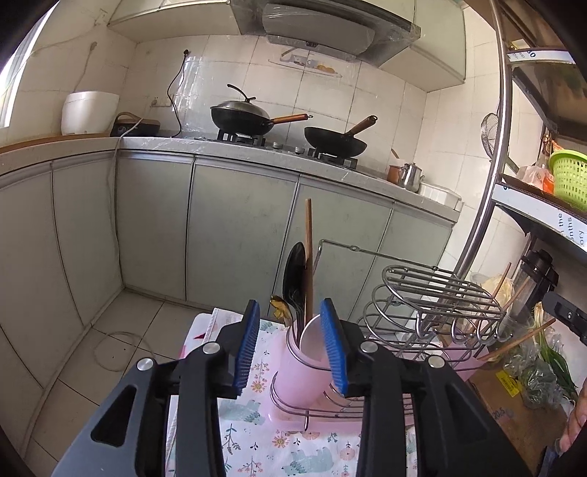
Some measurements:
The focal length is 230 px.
Q: Give the 3D distance separating pixel 239,86 and pixel 133,202.
A: 0.897 m
Q: What's the depth to pixel 173,148?
A: 0.691 m
Q: Depth of pixel 239,86 from the viewer?
A: 1.064 m
Q: Give me the depth of pixel 313,342.
A: 0.174 m
Q: Pixel 463,211 or pixel 183,77: which one is nearer the camera?
A: pixel 463,211
Q: Range to pixel 315,436?
A: 0.225 m
Q: Let me know the depth of pixel 133,202.
A: 0.764 m
Q: Kindly provide the distance between pixel 313,342 and pixel 183,77.
A: 1.567 m
